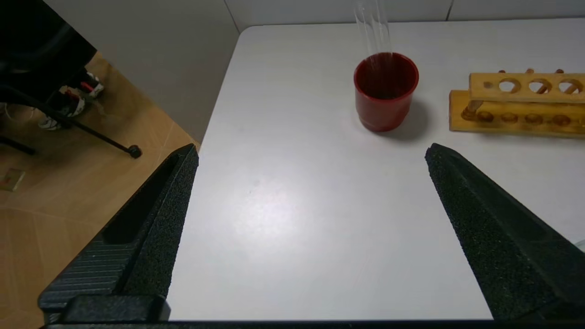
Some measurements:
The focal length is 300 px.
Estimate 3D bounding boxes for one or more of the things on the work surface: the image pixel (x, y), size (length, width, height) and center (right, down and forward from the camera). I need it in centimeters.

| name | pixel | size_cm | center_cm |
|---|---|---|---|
| red cup | [385, 83] | [8.3, 8.2, 9.2] | [13.4, -9.8, 42.7] |

